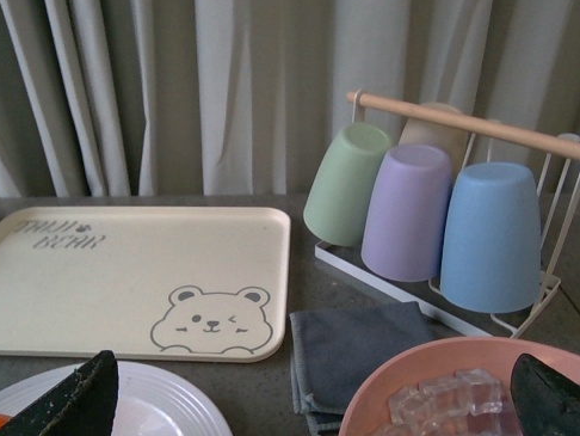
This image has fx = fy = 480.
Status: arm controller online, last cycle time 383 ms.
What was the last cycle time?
The last cycle time was 383 ms.
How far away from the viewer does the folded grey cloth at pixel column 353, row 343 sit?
The depth is 412 mm.
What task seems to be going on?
A gripper seems to be handling or arranging kitchen items on a tabletop, though the exact step isn't clear.
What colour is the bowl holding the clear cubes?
Pink
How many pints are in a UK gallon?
8 pints
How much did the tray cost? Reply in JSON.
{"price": null, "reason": "can't tell from the photo"}
